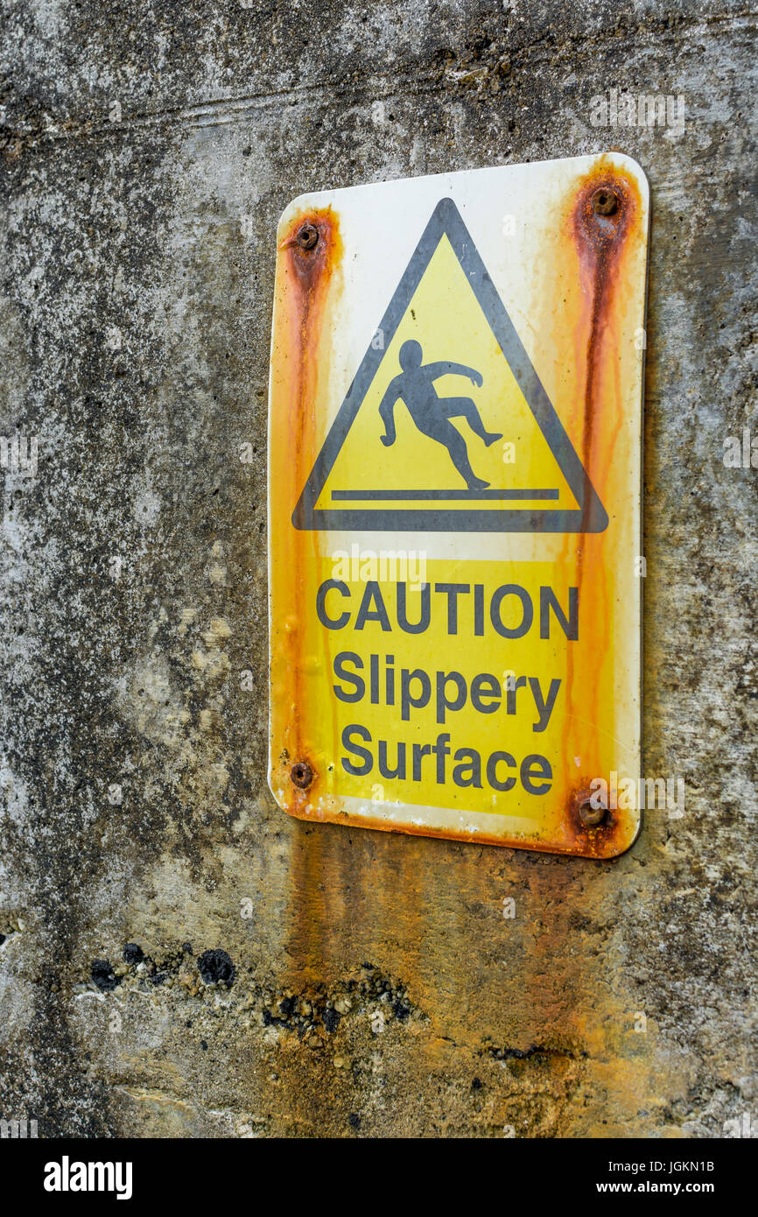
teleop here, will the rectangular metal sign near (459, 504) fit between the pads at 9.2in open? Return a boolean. True
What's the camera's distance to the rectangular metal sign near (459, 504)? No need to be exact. It's about 0.47m away.
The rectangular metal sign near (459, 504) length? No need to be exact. 0.30m end to end.
